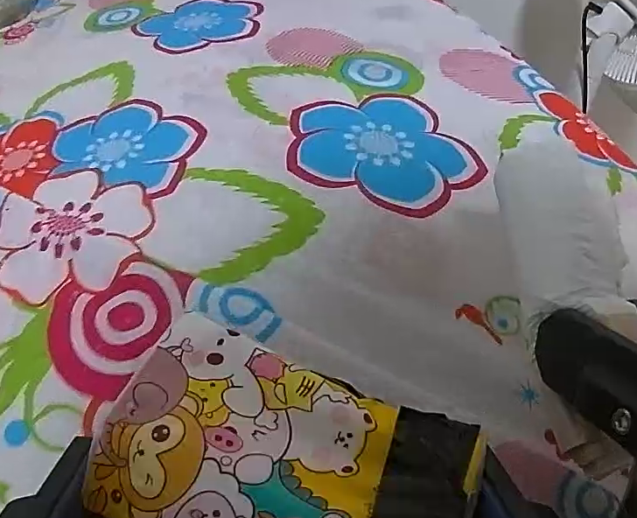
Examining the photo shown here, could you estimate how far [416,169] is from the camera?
214mm

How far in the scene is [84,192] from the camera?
202mm

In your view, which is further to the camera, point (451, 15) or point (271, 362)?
point (451, 15)

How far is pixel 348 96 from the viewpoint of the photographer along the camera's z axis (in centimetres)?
25.1

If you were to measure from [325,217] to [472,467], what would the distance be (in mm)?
113

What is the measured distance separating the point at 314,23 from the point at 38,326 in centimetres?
24.8

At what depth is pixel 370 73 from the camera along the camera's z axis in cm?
26.9

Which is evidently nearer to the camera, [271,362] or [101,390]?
[271,362]

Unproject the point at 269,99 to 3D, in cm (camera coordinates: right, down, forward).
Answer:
(-2.3, -7.6, 24.8)

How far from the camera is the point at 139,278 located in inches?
6.73

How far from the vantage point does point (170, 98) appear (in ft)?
0.821

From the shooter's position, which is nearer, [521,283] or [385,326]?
[521,283]

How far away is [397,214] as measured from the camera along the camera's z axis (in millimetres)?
194

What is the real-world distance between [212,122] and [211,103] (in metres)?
0.017

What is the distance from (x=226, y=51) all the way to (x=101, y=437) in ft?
0.794

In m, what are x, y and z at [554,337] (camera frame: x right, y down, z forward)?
(0.054, 0.017, 0.113)

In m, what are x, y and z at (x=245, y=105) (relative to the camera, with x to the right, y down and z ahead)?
(-0.033, -0.072, 0.244)

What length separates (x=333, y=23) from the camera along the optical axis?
1.035 feet

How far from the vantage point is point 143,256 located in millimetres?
177

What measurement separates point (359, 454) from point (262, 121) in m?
0.171

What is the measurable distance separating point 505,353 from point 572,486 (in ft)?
0.150

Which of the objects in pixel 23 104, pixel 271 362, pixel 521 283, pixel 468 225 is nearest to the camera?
pixel 271 362

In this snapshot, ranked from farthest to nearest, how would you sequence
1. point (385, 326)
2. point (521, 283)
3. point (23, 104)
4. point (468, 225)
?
point (23, 104) → point (468, 225) → point (385, 326) → point (521, 283)
